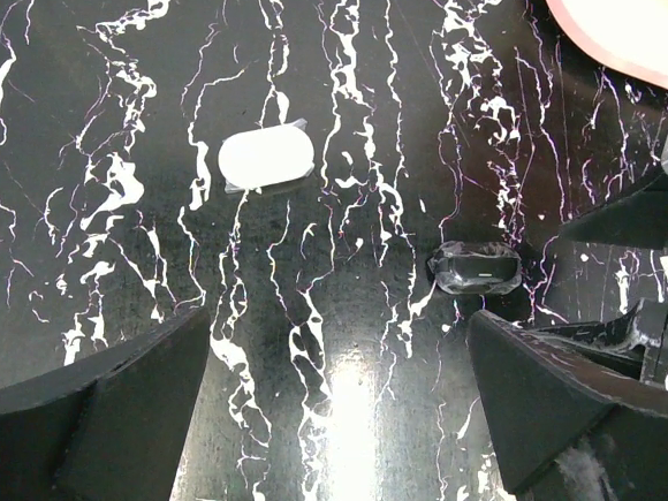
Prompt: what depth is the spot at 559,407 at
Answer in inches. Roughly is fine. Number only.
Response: 3

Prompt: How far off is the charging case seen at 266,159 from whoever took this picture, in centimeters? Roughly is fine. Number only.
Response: 32

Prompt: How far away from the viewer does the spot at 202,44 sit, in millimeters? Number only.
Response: 352

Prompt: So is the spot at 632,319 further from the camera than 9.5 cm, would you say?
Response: yes

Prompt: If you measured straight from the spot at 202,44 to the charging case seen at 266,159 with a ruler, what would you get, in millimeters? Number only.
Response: 116

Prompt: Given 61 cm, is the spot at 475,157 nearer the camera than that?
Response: yes

